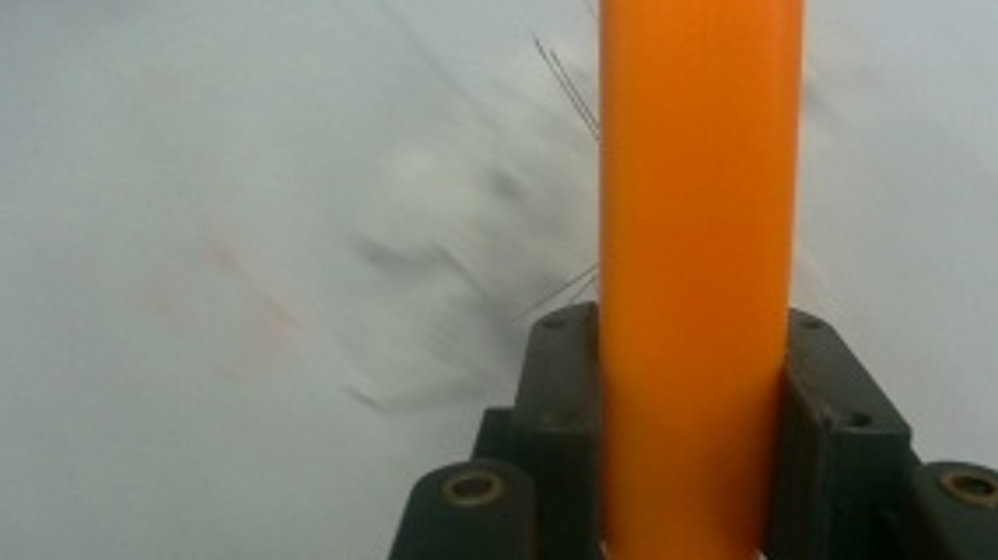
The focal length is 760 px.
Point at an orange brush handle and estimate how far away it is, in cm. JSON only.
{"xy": [695, 257], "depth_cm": 8.3}
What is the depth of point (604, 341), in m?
0.089
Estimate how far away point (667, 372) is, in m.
0.086
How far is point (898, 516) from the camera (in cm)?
7.4
